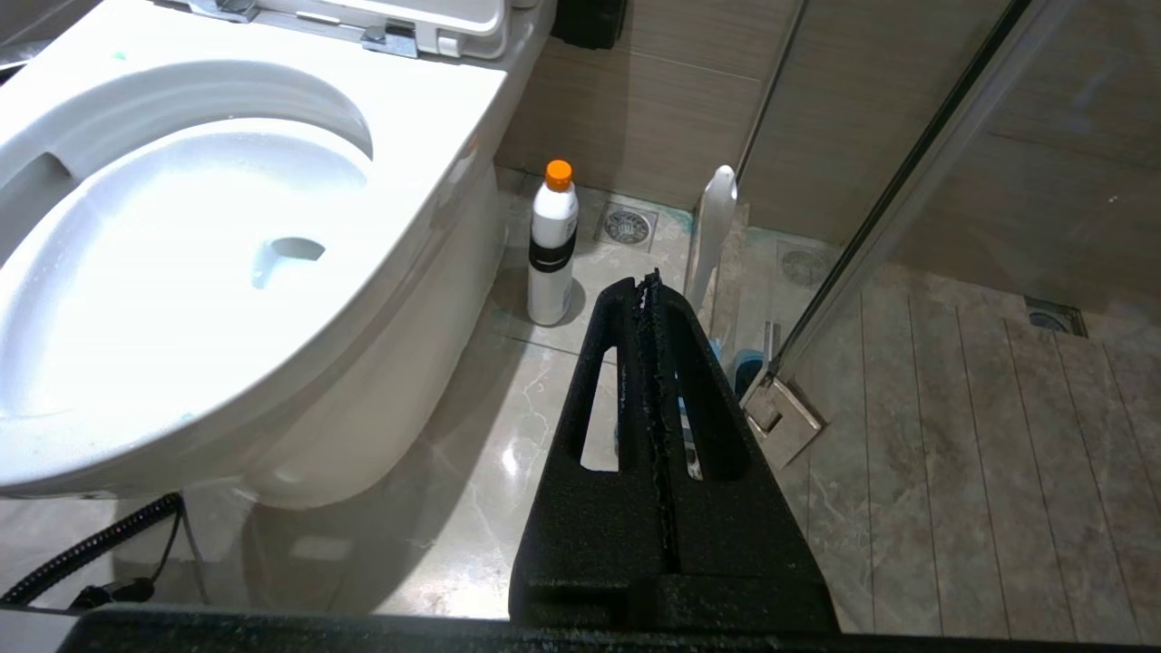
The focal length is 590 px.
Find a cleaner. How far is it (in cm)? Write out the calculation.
Location: (553, 243)
Opposite edges: (528, 240), (575, 244)
Apparent size = √((575 - 528)² + (244 - 240)²) = 47 px
Real size ≈ 6.3 cm
Distance from the camera = focal length × real size / apparent size = 590 × 6.3 / 47 = 79.1 cm
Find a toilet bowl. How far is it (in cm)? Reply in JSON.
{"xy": [171, 262], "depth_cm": 57.7}
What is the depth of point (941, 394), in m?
0.869
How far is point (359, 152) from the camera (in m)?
0.591
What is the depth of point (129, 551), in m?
0.679
